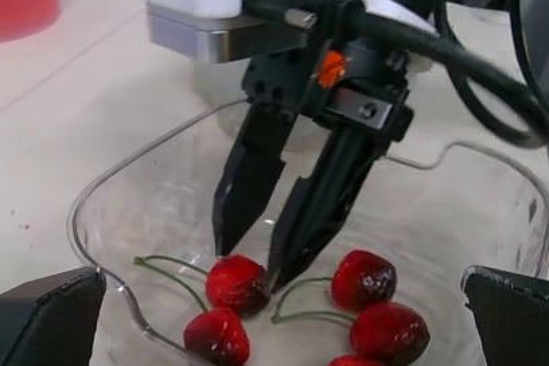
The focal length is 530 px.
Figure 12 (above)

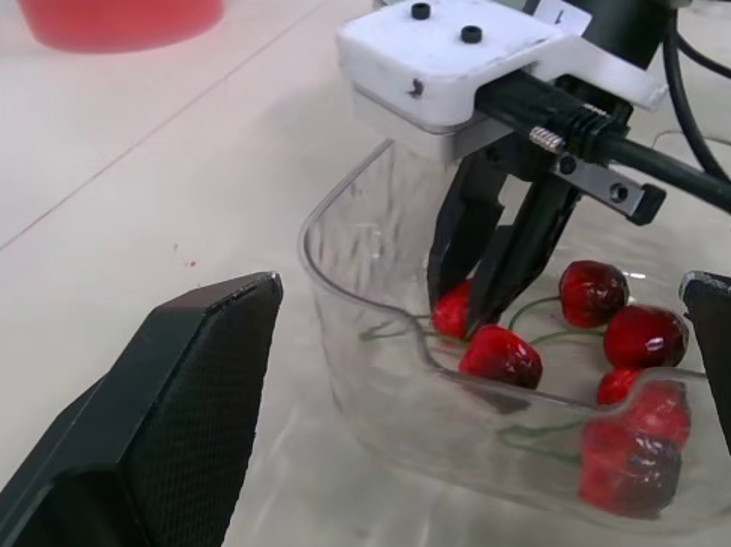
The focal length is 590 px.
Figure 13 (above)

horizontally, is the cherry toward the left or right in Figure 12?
right
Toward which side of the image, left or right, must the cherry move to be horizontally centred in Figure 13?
left
